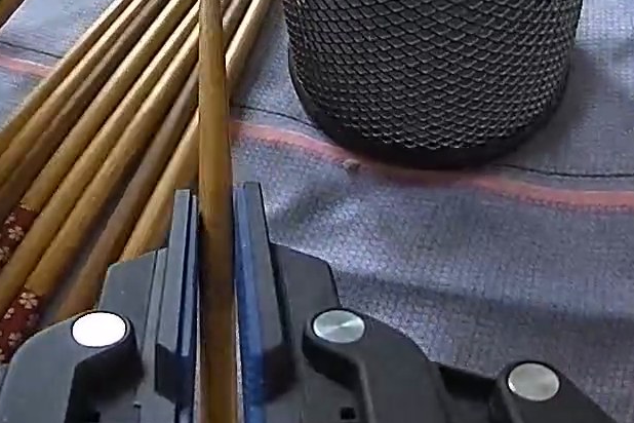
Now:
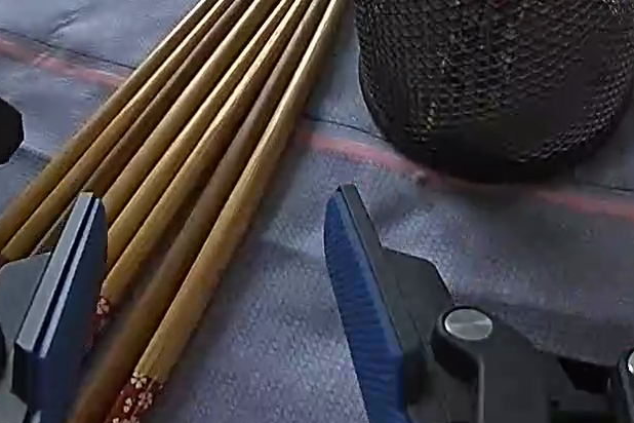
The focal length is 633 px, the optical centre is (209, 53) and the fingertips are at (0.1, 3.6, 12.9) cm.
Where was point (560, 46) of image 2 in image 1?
[493, 30]
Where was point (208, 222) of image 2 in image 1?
[138, 208]
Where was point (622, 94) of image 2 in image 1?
[558, 79]
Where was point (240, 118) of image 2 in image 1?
[168, 105]
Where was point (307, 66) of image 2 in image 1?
[235, 52]
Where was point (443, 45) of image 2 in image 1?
[373, 29]
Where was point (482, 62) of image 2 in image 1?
[413, 46]
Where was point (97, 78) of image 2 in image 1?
[24, 68]
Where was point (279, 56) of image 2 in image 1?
[207, 42]
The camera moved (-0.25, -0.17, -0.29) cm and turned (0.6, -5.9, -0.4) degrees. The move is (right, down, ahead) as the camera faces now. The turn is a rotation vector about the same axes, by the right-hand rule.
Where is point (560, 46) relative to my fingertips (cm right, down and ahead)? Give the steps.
In image 1: (493, 30)
Lens distortion: too large to triangulate
Depth by eye ≈ 11.4 cm
Right of the camera ≈ 7.1 cm
Down from the camera ≈ -0.1 cm
Offset = (right, down, depth) - fingertips = (7.1, -0.1, 11.4) - (0.1, 3.6, 12.9) = (7.0, -3.7, -1.5) cm
Between the fingers? no
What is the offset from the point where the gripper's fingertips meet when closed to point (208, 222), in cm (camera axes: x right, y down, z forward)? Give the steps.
In image 1: (138, 208)
Lens distortion: small
Corrected for the turn = (138, 208) rotated by (-0.6, 5.9, 0.4) degrees = (202, 214)
Disparity in y = 214 - 222 = -8 px, too small to triangulate
Depth by eye ≈ 16.1 cm
Right of the camera = (x - centre x) × depth / focal length = (208 - 209) × 16.1 / 633 = 0.0 cm
Down from the camera = (y - centre y) × depth / focal length = (222 - 53) × 16.1 / 633 = 4.3 cm
Offset = (right, down, depth) - fingertips = (0.0, 4.3, 16.1) - (0.1, 3.6, 12.9) = (-0.1, 0.7, 3.2) cm
Between the fingers? no
